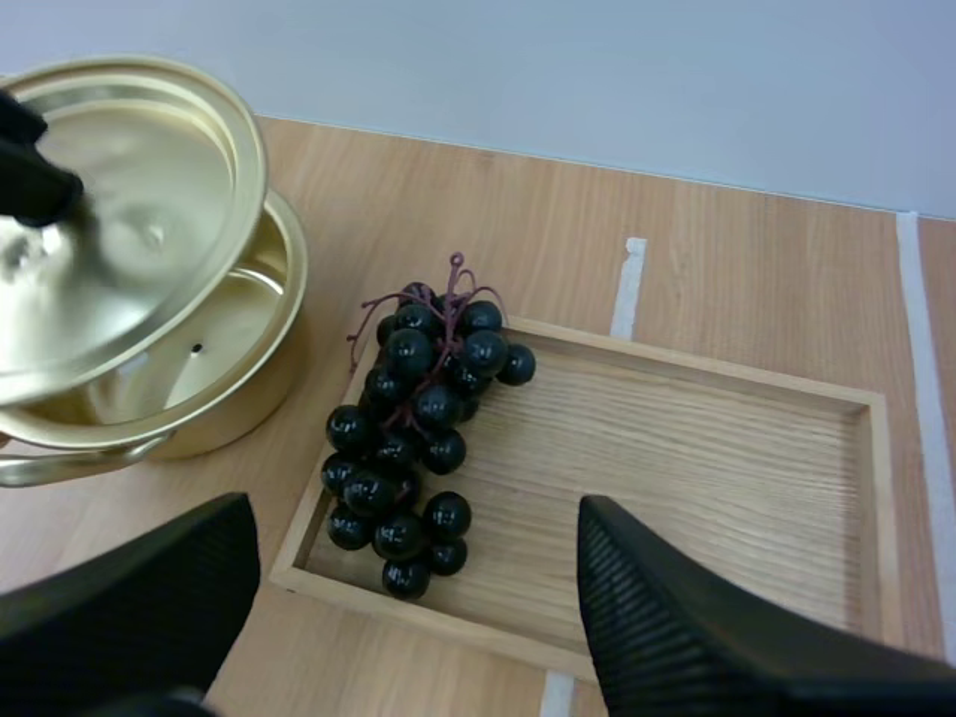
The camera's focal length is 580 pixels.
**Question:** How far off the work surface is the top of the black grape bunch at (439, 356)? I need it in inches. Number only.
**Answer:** 2.7

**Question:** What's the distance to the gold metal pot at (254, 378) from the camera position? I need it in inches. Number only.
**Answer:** 10.7

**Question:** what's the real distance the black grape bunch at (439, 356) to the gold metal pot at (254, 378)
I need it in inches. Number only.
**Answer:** 3.5

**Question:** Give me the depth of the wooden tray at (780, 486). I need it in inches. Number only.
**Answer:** 11.0

